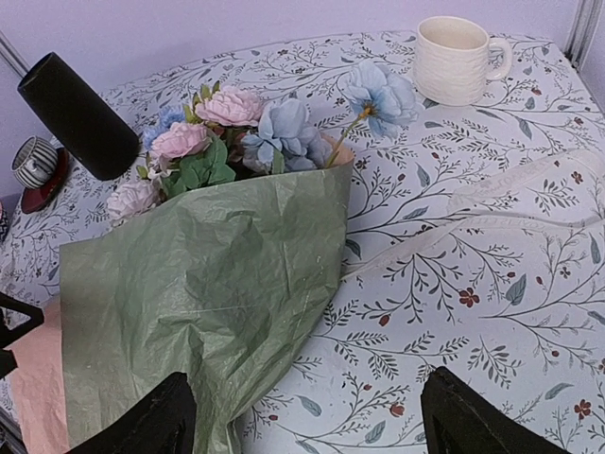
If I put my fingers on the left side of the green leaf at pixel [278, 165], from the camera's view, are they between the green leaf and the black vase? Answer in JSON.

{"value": "yes"}

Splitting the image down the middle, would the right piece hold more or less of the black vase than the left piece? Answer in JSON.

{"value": "less"}

